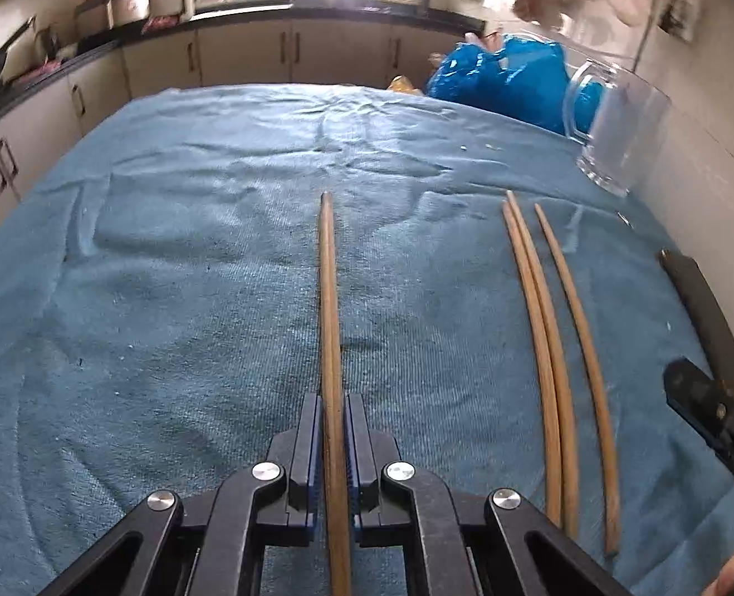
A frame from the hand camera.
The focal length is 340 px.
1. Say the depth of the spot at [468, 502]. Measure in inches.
2.8 inches.
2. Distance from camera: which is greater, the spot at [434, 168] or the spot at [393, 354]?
The spot at [434, 168].
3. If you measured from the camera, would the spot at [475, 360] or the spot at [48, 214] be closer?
The spot at [475, 360].
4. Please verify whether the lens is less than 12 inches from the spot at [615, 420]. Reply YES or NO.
YES.
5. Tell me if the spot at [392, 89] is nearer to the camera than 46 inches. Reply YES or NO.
YES.
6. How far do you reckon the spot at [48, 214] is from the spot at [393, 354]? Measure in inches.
11.0 inches.
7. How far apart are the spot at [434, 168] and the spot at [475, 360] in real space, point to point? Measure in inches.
6.6 inches.
